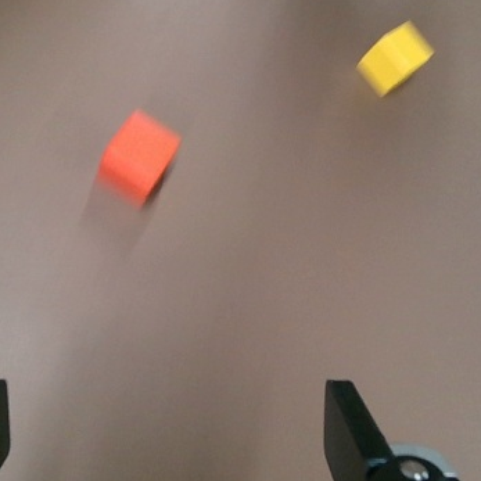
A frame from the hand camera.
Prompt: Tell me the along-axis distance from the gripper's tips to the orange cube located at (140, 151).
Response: 295 millimeters

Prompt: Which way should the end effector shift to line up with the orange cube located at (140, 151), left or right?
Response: left

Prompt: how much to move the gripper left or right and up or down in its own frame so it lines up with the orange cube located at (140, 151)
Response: 42 millimeters to the left and 68 millimeters up

